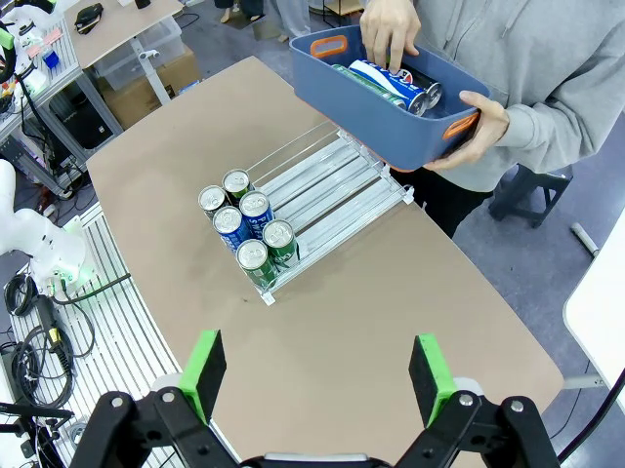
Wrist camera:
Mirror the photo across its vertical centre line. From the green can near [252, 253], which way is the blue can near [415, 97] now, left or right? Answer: left
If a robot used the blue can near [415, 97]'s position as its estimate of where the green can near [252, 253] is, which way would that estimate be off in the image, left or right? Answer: right
